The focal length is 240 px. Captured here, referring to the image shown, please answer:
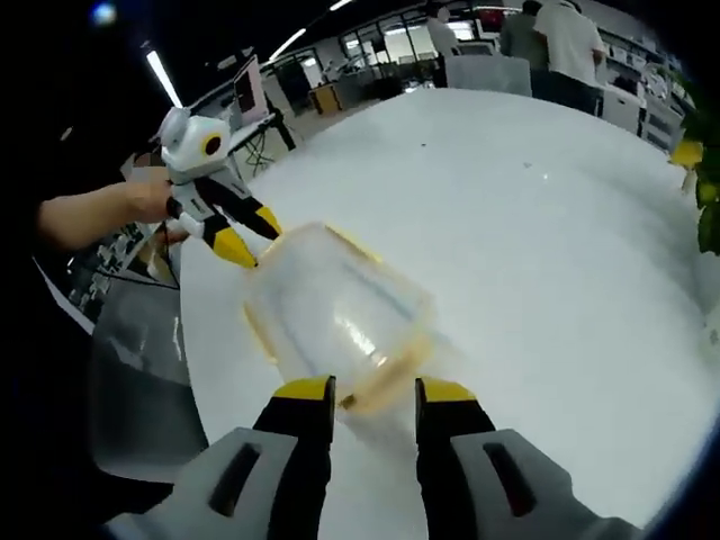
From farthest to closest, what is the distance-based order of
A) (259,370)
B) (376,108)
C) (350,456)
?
(376,108) > (259,370) > (350,456)

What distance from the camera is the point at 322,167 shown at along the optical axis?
512 millimetres

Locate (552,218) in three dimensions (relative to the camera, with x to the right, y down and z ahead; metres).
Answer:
(0.229, -0.069, 0.227)

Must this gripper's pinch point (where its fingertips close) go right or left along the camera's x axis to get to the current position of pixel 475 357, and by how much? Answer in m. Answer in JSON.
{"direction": "right", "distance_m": 0.077}

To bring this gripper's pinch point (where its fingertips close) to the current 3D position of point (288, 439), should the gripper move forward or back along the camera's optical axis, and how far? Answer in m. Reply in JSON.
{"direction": "back", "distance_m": 0.072}

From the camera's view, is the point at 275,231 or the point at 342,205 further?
the point at 342,205

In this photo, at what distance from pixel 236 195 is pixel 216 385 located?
241 mm

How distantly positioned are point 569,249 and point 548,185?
5.08 inches

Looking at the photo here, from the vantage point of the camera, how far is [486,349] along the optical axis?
17.7 cm

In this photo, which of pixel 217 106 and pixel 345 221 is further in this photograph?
pixel 217 106

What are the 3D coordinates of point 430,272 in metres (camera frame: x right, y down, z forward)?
(0.064, -0.001, 0.243)

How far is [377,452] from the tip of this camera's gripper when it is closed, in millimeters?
93

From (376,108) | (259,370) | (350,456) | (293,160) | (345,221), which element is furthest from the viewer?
(376,108)

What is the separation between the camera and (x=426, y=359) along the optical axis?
0.19 m

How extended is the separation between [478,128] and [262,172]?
2.145 ft

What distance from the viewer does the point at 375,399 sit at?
18.1cm

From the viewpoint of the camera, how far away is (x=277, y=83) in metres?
3.78

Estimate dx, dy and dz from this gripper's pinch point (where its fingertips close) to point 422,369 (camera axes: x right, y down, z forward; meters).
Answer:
(0.034, 0.025, 0.059)

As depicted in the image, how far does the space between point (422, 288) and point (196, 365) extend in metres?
0.34

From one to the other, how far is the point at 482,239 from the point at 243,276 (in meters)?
0.35

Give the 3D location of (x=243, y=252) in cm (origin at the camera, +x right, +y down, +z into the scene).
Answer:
(-11.6, -2.0, 19.9)

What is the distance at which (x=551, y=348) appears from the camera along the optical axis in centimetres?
15.3

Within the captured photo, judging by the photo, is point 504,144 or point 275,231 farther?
point 504,144

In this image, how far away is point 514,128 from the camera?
0.39 m

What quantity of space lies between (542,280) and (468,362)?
113mm

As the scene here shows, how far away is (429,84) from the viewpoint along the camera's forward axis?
340.8 centimetres

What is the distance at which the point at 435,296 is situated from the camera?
0.23 m
